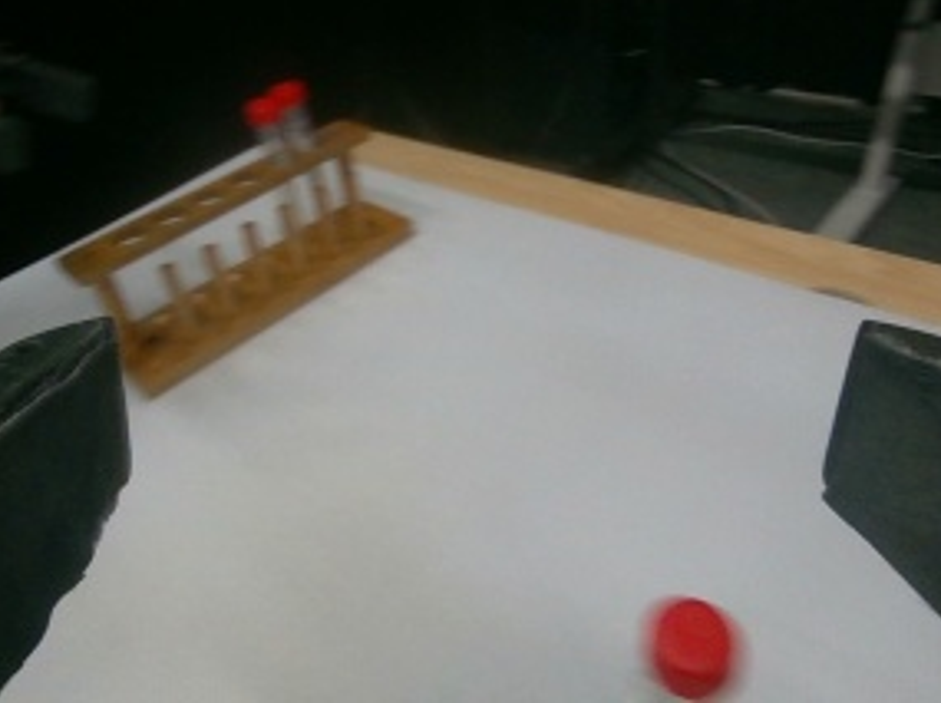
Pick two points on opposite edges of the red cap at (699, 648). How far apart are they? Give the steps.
True size ~ 1.8 cm
Opposite edges: (652, 648), (734, 648)
Size in pixels = 734 - 652 = 82 px
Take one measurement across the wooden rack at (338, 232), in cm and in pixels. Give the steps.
True size ~ 10.0 cm
Opposite edges: (206, 185), (283, 312)
Size in pixels = sqrt((283 - 206)**2 + (312 - 185)**2) = 149 px
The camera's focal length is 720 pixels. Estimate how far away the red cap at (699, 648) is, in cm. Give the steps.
Depth = focal length * true size / size in pixels = 720 * 1.8 / 82 = 15.8 cm
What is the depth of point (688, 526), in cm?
33.2
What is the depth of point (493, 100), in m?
1.725
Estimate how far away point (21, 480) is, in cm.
6.7
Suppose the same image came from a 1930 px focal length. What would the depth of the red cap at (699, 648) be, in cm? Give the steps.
Depth = focal length * true size / size in pixels = 1930 * 1.8 / 82 = 42.4 cm
